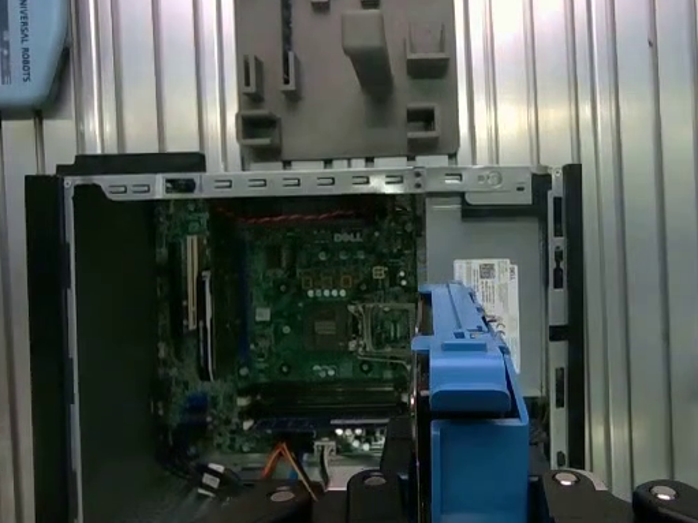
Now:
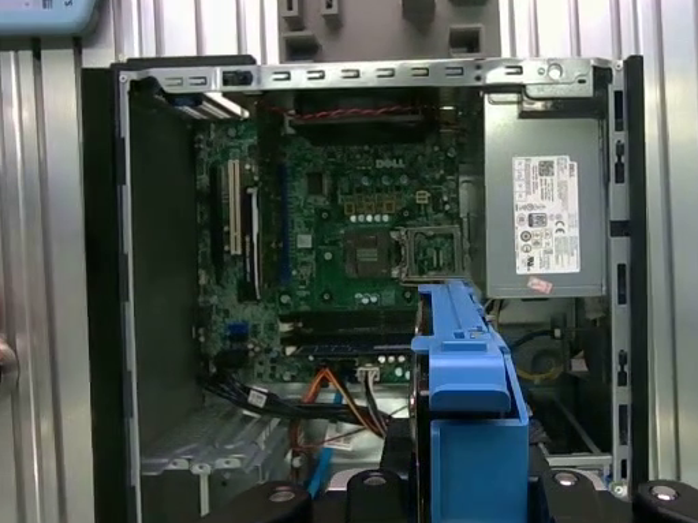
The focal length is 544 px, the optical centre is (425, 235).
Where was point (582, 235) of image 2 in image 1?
[522, 337]
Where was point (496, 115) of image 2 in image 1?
[437, 218]
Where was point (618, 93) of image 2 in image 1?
[557, 199]
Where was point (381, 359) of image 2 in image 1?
[339, 432]
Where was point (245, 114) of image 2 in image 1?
hidden
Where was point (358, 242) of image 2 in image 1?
[316, 315]
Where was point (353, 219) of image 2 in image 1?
[310, 293]
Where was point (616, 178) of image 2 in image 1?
[555, 283]
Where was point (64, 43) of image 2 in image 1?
[25, 114]
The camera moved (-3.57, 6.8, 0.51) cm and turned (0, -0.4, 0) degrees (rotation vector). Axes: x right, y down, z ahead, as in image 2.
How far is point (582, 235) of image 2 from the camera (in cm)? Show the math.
In image 1: (522, 337)
Lens distortion: small
With the camera's turn undone = (522, 337) rotated by (0, 0.4, 0) degrees = (526, 337)
Parallax in y = 337 − 235 = 102 px
Pixels from centre = 337 − 235 = 102 px
Depth = (focal length × move down − pixels from centre × move ahead) ÷ parallax = (544 × 6.8 − 102 × 0.51) ÷ 102 = (3699.2 − 52.02) ÷ 102 = 3647.18 ÷ 102 = 35.8 cm
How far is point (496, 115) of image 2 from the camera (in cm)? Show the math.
In image 1: (437, 218)
Lens distortion: small
With the camera's turn undone = (437, 218) rotated by (0, 0.4, 0) degrees = (441, 218)
Parallax in y = 218 − 115 = 103 px
Pixels from centre = 218 − 235 = -17 px
Depth = (focal length × move down − pixels from centre × move ahead) ÷ parallax = (544 × 6.8 − (-17) × 0.51) ÷ 103 = (3699.2 − (-8.67)) ÷ 103 = 3707.87 ÷ 103 = 36.0 cm
